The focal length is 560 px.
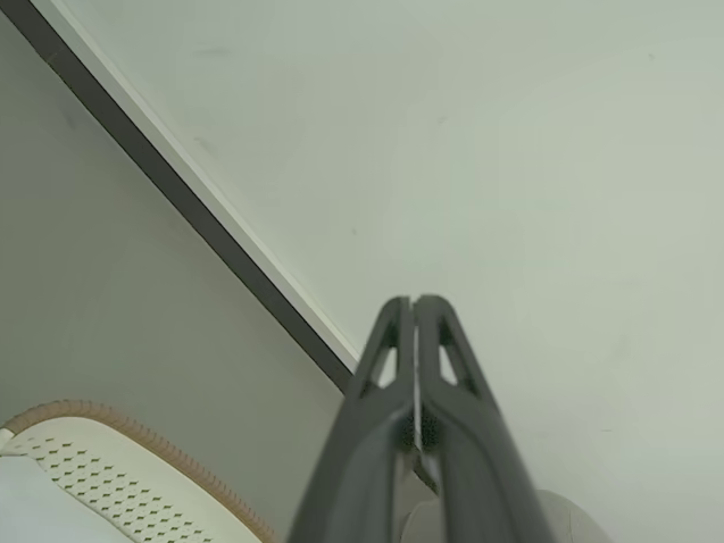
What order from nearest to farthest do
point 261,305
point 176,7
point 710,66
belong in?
point 710,66 → point 176,7 → point 261,305

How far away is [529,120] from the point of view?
627 mm

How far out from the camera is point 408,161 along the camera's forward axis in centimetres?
68.3

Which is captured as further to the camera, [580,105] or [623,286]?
[623,286]

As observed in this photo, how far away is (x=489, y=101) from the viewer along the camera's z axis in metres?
0.624

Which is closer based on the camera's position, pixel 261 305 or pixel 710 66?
pixel 710 66

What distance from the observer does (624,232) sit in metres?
0.682

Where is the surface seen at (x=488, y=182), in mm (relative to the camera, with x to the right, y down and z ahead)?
(158, -111, 679)

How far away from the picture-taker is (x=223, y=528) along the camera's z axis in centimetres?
48.6

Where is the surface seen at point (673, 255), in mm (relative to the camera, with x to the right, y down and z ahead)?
(404, -21, 685)

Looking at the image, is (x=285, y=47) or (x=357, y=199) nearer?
(x=285, y=47)

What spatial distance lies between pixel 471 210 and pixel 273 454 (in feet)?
1.363

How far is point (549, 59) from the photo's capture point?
58.7 centimetres

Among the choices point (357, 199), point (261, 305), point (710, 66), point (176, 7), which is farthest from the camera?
point (261, 305)

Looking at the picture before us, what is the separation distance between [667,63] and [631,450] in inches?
24.83

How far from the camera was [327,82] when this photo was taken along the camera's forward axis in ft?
2.119

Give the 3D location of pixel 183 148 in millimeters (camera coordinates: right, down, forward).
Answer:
(-227, -159, 727)

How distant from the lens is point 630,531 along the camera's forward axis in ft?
3.309

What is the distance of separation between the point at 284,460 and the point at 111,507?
302mm

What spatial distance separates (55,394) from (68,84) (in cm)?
38.6

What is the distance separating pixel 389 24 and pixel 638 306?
0.493 meters

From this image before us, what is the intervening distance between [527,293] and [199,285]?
44.8 cm

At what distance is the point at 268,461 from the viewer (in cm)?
73.5
